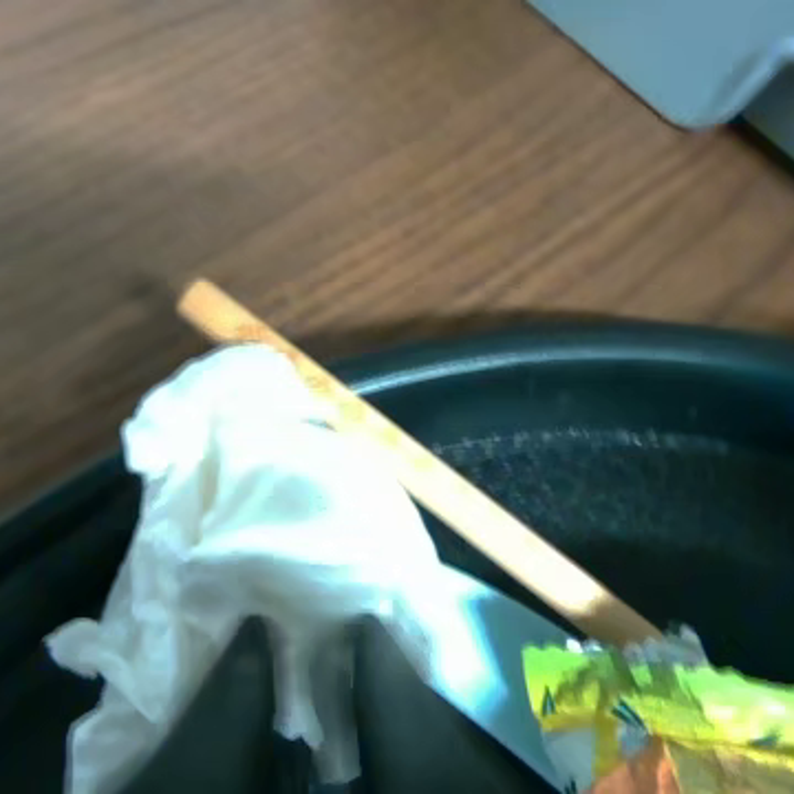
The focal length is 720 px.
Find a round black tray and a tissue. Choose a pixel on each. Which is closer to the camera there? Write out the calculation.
Round black tray: at (766, 477), depth ≈ 14.9 cm
Tissue: at (281, 537), depth ≈ 9.0 cm
Comparison: 9.0 < 14.9
Closer: tissue
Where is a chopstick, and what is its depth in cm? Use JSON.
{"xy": [444, 492], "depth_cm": 11.6}
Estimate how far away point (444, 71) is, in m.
0.196
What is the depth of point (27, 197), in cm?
16.6
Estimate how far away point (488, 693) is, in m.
0.118
